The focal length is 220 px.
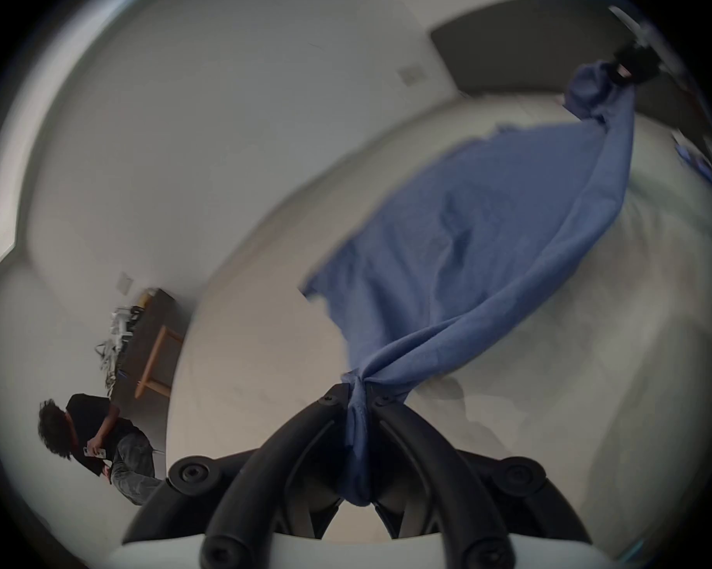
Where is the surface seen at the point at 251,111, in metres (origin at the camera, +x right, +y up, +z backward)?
(-0.508, 0.848, -0.775)

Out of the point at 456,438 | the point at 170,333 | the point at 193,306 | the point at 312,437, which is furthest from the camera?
the point at 193,306

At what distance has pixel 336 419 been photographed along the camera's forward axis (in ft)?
0.246

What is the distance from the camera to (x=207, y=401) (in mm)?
411

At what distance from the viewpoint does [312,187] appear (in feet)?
3.187

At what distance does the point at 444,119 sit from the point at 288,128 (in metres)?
0.732

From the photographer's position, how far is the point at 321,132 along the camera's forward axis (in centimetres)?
95.1

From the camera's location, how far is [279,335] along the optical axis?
15.76 inches

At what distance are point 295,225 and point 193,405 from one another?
0.669 metres

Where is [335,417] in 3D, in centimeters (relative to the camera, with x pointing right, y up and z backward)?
(-0.8, -5.1, -7.5)

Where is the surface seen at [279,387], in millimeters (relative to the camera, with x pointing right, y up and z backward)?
(-124, -165, -315)

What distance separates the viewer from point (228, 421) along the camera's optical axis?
1.076 ft

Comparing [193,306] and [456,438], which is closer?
[456,438]

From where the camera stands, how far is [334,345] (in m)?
0.307

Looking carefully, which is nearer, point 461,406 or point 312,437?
point 312,437

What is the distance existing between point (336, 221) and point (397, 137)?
0.596 metres

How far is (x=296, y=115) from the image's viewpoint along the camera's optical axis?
0.863 metres

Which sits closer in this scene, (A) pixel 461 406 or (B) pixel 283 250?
(A) pixel 461 406

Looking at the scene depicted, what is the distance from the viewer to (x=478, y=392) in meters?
0.169

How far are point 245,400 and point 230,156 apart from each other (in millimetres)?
1094

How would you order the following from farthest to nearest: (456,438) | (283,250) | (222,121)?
(222,121), (283,250), (456,438)

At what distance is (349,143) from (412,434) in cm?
125.4

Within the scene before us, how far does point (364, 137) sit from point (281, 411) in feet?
4.083
